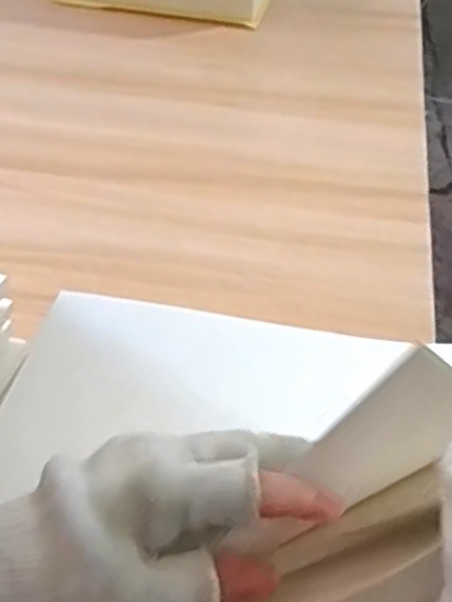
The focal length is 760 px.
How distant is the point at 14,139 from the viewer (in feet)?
2.64

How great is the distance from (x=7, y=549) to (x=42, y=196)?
486 millimetres

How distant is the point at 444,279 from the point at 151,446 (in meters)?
1.64

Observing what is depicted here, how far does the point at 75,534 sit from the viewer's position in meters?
0.28

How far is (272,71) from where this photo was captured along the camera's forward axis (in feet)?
3.06

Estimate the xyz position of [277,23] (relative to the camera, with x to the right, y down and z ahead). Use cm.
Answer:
(7.1, -38.0, 102.2)

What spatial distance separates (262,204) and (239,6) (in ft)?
1.29

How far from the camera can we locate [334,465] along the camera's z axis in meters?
0.30

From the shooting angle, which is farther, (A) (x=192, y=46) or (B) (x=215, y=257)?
(A) (x=192, y=46)

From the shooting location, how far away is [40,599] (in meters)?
0.28

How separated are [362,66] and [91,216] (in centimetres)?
42.5

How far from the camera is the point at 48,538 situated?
0.936 feet

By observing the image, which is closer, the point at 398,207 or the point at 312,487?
the point at 312,487

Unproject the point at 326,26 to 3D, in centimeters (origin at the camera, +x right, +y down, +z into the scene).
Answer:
(13.6, -37.2, 101.3)

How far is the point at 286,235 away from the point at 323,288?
0.285 ft

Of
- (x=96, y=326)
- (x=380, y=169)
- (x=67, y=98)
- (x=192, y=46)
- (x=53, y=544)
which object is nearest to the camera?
(x=53, y=544)

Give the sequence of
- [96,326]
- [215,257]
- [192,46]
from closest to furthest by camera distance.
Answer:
[96,326]
[215,257]
[192,46]

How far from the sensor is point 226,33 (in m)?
1.00

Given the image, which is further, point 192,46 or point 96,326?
point 192,46

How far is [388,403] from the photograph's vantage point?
0.959ft

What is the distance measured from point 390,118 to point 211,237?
286mm

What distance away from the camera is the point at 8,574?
28.3 cm

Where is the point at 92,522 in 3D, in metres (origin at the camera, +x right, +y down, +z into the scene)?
(-0.049, 0.082, 0.285)
